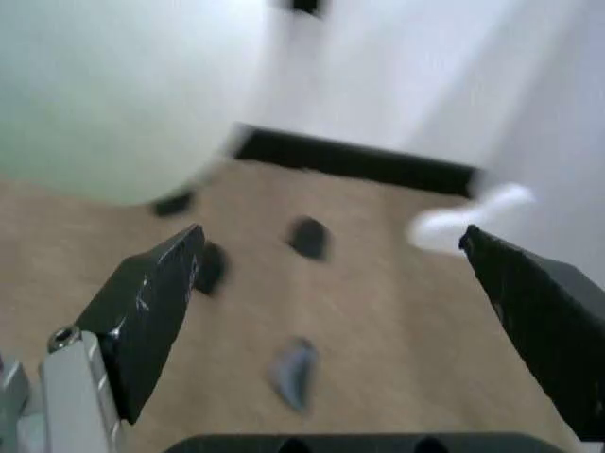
Quick one: depth of the point at [313, 178], in cm?
53.7 centimeters
How far back from the lens is the point at [520, 55], in cm?
44.4 centimeters
How far does the point at [520, 55] sit from the point at [474, 46], in cm?
7.3 centimeters
Would the point at [83, 235] be more than 84 centimeters from the camera in this shot?
nope
I'd like to know the distance between the point at [277, 327] and the point at [313, 178]. (in cm)
22.3 centimeters
